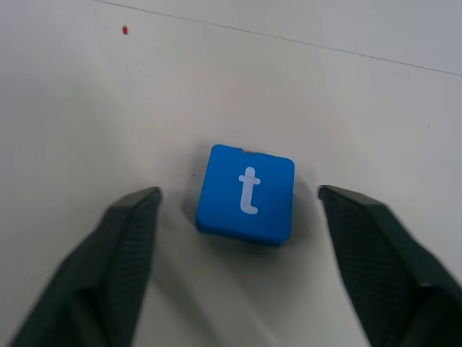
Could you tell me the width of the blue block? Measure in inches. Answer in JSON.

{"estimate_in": 1.2}

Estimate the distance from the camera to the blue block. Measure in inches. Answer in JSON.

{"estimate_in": 3.8}

